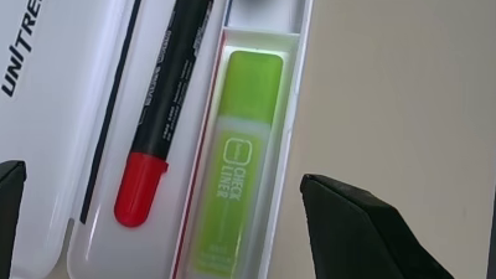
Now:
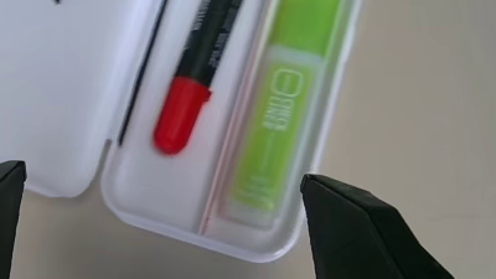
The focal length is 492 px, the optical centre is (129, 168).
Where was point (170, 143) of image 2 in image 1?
[131, 217]
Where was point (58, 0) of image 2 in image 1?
[11, 93]
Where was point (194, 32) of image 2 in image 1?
[146, 108]
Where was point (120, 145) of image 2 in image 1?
[84, 223]
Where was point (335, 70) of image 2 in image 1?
[283, 135]
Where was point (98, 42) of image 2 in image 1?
[54, 126]
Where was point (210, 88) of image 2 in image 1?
[166, 161]
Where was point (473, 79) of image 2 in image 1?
[412, 136]
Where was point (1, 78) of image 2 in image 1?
out of view
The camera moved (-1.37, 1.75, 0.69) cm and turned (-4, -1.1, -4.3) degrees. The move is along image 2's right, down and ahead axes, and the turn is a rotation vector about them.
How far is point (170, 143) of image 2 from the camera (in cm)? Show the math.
Same point in image 1: (131, 217)
Lens distortion: small
Corrected for the turn = (131, 217) rotated by (4, 1.1, 4.3) degrees = (138, 183)
Parallax in y = 183 - 143 = 40 px
Pixels from centre = 183 - 168 = 15 px
Depth = (focal length * move down - pixels from centre * move ahead) / parallax = (492 * 1.75 - 15 * 0.69) / 40 = (861 - 10.35) / 40 = 850.65 / 40 = 21.3 cm
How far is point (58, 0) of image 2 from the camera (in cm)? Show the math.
Same point in image 1: (11, 93)
Lens distortion: small
Corrected for the turn = (11, 93) rotated by (4, 1.1, 4.3) degrees = (27, 49)
Parallax in y = 49 - 0 = 49 px
Pixels from centre = 49 - 168 = -119 px
Depth = (focal length * move down - pixels from centre * move ahead) / parallax = (492 * 1.75 - (-119) * 0.69) / 49 = (861 - (-82.11)) / 49 = 943.11 / 49 = 19.2 cm
